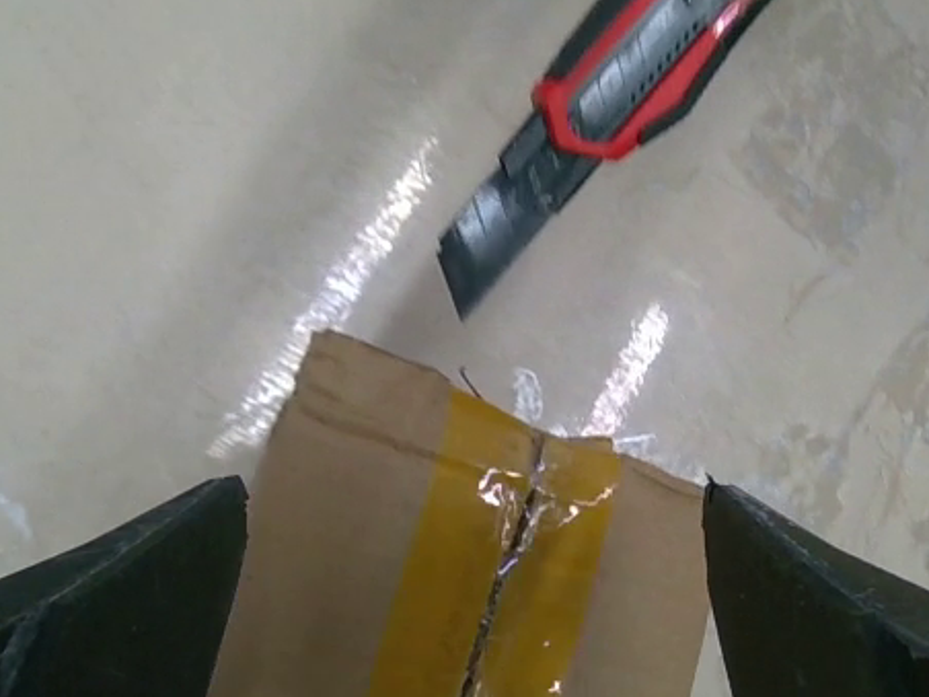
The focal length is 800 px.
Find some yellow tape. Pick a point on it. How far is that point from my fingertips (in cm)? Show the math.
Where the fingertips would meet: pixel (470, 499), depth ≈ 14.8 cm
Yellow tape: pixel (463, 535), depth ≈ 17.6 cm
Ahead = object depth - fingertip depth = 17.6 - 14.8 = 2.8 cm
Right of the fingertips ≈ -0.3 cm
Down from the fingertips ≈ 1.3 cm
Distance = sqrt(ahead^2 + right^2 + down^2) = sqrt(2.8^2 + (-0.3)^2 + 1.3^2) = 3.1 cm
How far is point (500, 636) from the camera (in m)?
0.18
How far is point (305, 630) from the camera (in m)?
0.16
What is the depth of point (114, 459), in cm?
28.2
